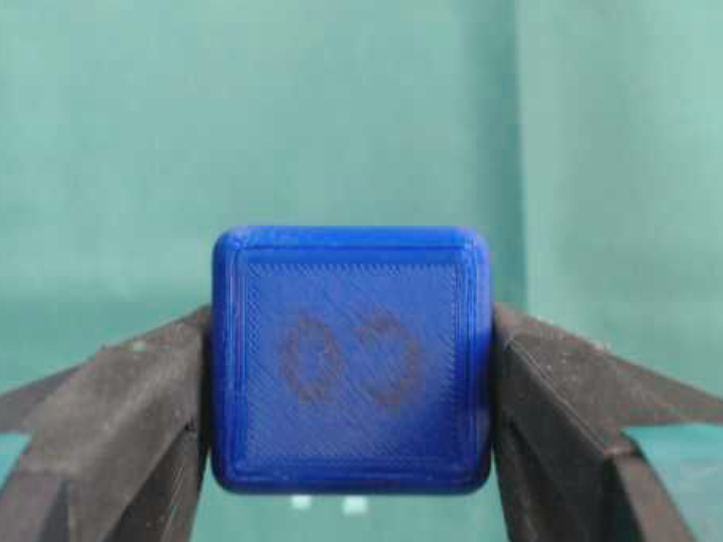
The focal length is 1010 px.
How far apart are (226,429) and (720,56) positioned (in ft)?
1.20

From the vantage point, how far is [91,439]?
0.10 m

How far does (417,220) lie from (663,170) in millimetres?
106

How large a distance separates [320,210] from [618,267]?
124 millimetres

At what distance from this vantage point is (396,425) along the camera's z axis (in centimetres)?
14.9

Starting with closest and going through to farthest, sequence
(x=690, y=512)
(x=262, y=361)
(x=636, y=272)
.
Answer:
(x=690, y=512)
(x=262, y=361)
(x=636, y=272)

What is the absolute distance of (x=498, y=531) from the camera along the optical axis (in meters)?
0.38

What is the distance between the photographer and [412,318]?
0.495 ft

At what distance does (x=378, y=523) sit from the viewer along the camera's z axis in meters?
0.38

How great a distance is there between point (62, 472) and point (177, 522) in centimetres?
4.5

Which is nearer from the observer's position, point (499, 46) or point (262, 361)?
point (262, 361)

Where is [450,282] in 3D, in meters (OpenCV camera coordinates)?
(0.013, 0.002, 0.151)

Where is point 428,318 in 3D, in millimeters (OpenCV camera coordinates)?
(10, 7, 151)

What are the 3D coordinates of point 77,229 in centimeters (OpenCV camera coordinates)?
(-11.5, -1.7, 40.7)

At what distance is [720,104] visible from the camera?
1.438ft

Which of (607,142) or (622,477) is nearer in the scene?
(622,477)

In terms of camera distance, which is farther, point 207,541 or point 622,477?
point 207,541

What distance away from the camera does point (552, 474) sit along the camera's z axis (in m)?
0.12

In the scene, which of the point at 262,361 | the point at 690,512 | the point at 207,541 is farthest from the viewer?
the point at 207,541

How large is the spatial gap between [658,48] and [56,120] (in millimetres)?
259

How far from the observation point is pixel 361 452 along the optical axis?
14.9 cm

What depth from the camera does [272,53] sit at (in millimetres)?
434

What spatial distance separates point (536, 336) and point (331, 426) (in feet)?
0.11
